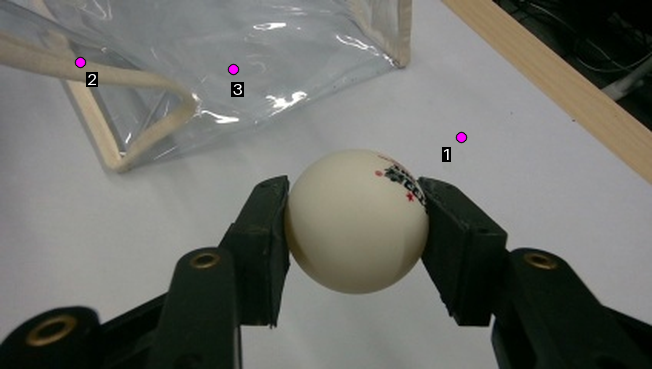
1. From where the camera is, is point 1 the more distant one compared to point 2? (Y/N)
Y
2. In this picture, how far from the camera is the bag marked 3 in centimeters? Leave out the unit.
26.8
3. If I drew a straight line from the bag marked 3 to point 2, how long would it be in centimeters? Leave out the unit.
14.3
